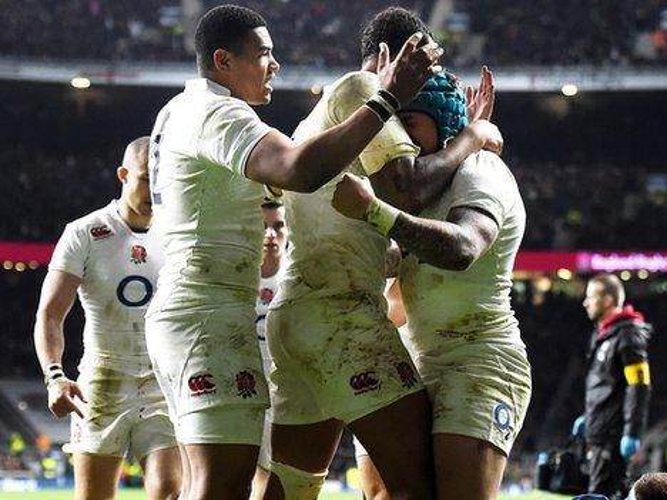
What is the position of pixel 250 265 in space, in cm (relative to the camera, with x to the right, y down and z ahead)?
(-29, 5, 490)

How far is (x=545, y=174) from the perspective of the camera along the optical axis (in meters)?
33.3

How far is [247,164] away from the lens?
4508 mm

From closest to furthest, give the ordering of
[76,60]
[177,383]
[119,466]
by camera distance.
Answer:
[177,383]
[119,466]
[76,60]

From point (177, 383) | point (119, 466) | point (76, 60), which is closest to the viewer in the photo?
point (177, 383)

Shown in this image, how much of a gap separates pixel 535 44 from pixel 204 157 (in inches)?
1081

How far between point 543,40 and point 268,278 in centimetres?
2458

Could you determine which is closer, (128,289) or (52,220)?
(128,289)

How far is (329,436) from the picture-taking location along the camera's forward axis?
5.19 meters

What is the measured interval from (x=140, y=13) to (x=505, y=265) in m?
28.2

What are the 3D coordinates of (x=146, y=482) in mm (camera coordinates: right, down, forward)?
(-899, 1115, 6856)

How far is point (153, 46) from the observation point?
1213 inches

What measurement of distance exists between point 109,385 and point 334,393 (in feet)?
8.35

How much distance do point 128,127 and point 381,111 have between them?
30053 mm

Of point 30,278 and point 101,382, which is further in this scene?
point 30,278

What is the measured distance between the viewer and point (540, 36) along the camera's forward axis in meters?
31.7

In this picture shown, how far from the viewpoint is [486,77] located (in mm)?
5582

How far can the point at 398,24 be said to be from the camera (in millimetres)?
5239

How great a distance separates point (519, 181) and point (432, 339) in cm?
2844

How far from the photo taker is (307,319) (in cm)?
491

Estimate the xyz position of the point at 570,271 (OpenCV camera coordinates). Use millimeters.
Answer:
(5219, 470, 31599)

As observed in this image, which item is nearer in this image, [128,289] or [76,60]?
[128,289]

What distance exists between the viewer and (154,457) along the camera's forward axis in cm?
691
